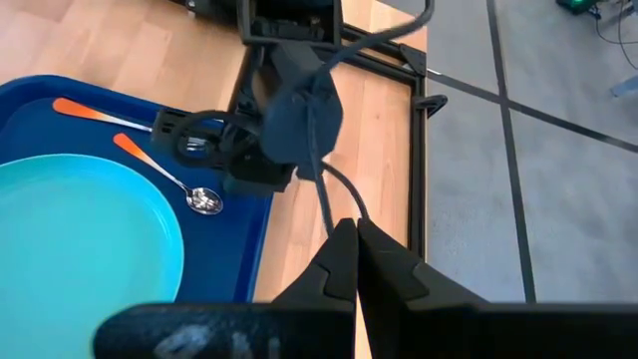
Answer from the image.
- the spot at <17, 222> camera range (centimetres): 34.7
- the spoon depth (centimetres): 43.0
